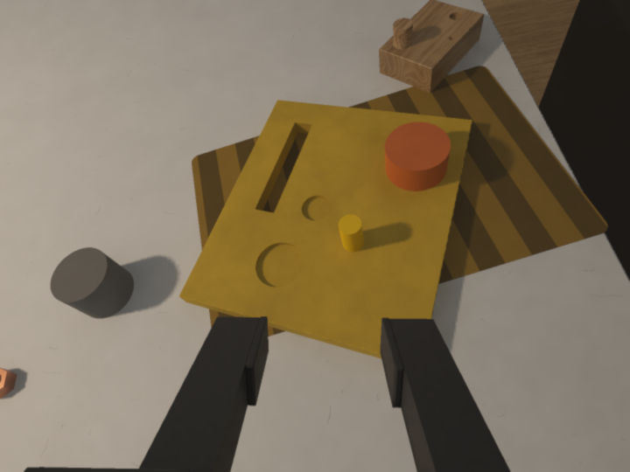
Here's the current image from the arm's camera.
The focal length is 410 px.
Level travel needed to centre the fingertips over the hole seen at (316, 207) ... 16 centimeters
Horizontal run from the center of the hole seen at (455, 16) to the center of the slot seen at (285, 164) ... 23 centimeters
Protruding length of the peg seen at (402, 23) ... 2 centimeters
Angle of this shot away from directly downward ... 32 deg
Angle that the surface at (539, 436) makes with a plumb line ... 90 deg
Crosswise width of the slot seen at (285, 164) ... 2 centimeters
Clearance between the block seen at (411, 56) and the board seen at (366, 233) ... 4 centimeters
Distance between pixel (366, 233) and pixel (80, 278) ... 22 centimeters
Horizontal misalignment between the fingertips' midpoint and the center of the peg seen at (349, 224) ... 12 centimeters
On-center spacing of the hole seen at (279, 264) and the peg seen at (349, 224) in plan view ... 6 centimeters
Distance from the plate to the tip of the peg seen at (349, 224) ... 3 centimeters
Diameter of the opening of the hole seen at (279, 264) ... 4 centimeters
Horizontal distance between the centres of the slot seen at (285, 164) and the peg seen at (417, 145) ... 11 centimeters
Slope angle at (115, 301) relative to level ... 90 deg
